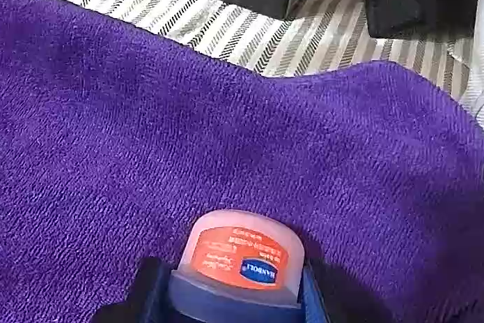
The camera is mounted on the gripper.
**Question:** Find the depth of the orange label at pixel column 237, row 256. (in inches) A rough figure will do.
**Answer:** 4 inches.

